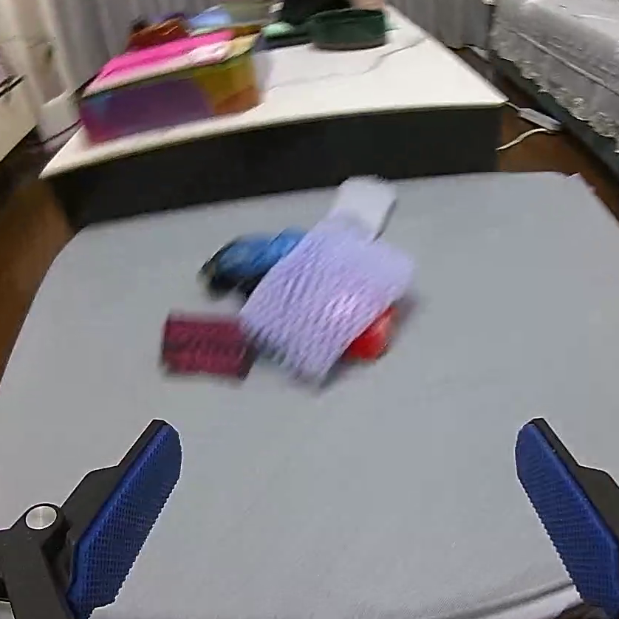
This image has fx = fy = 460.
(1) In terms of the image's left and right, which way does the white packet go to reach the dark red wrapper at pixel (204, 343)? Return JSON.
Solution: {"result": "left"}
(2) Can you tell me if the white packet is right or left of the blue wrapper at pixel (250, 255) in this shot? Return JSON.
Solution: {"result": "right"}
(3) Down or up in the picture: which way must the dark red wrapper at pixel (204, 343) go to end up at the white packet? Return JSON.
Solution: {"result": "up"}
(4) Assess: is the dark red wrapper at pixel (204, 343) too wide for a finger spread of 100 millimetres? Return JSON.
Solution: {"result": false}
